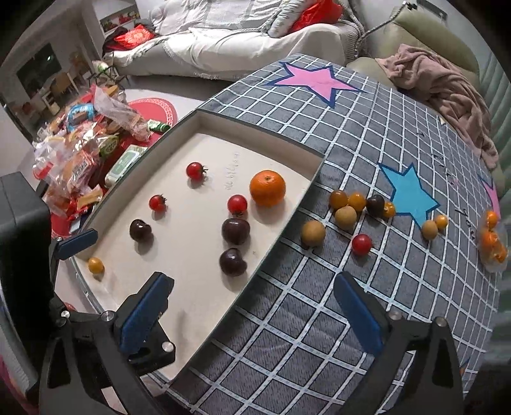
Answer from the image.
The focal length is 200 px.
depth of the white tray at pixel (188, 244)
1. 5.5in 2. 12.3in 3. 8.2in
3. 8.2in
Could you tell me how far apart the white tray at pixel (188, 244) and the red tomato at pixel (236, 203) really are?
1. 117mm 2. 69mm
2. 69mm
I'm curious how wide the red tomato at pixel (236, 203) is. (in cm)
2.1cm
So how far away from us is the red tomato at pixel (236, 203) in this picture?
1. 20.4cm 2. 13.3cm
1. 20.4cm
